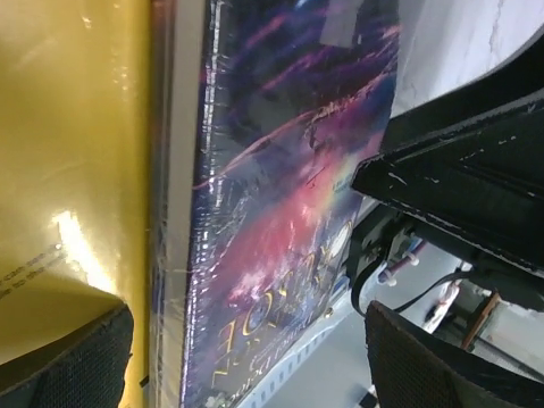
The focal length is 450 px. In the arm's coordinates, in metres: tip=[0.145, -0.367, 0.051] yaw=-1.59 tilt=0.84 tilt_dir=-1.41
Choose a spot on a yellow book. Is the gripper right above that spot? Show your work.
Yellow book: pixel (14, 80)
Where the gripper would land: (224, 296)
Offset right in the picture ≈ -0.037 m
Offset up in the picture ≈ 0.081 m
Picture right, in the arm's axes = (cos(yaw), sin(yaw)) = (cos(-1.59), sin(-1.59)) = (-0.019, -1.000)
Picture up, in the arm's axes = (-sin(yaw), cos(yaw)) = (1.000, -0.019)
Move = offset right × picture right + offset up × picture up = -0.037 × (-0.019, -1.000) + 0.081 × (1.000, -0.019) = (0.082, 0.035) m
Goal = tip + move = (0.145, -0.367) + (0.082, 0.035) = (0.227, -0.332) m
Distance to move = √(0.082² + 0.035²) = 0.089 m
Lined up (within 0.02 m)? 0.089 ≥ 0.02, so no
